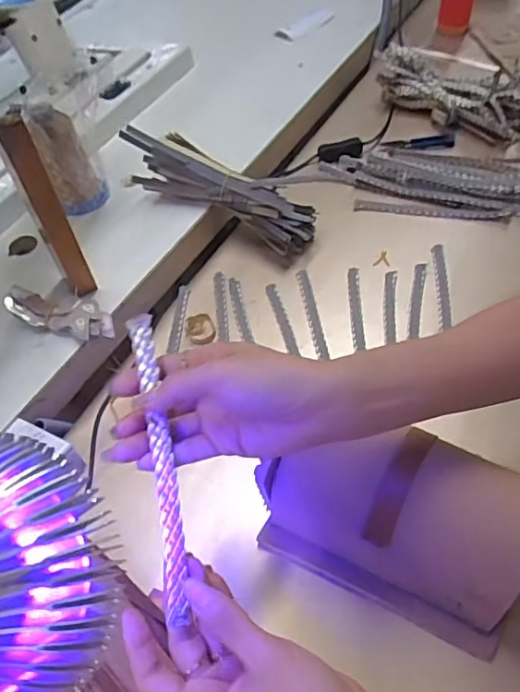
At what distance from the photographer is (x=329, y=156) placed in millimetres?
770

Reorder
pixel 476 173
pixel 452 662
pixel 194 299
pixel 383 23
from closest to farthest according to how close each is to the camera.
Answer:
1. pixel 452 662
2. pixel 194 299
3. pixel 476 173
4. pixel 383 23

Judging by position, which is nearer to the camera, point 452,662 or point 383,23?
point 452,662

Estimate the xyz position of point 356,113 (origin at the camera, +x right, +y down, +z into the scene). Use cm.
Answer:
(14.3, -32.7, 84.3)

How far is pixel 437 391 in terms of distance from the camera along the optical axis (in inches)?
12.43

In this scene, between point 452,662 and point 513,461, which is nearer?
point 452,662

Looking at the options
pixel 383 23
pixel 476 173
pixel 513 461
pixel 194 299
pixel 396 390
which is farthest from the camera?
pixel 383 23

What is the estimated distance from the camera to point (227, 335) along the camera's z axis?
24.19 inches

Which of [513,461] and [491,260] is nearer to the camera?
[513,461]

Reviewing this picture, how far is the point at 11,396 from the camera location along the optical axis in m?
0.544

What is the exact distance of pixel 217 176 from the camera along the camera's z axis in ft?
2.221

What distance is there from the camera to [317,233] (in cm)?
68.6

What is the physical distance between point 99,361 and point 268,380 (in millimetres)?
333

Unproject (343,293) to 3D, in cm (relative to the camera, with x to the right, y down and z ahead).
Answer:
(9.8, -5.6, 63.4)

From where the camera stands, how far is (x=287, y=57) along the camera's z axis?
938mm

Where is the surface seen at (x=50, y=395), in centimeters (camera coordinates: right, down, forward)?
(-21.2, 5.4, 55.3)

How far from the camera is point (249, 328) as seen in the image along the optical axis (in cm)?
61.1

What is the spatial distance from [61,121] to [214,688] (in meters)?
0.613

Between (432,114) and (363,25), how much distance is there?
27.7 centimetres

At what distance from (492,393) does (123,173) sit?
594mm

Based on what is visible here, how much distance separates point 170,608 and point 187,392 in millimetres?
119

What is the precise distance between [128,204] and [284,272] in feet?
0.722

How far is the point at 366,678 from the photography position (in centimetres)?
36.9
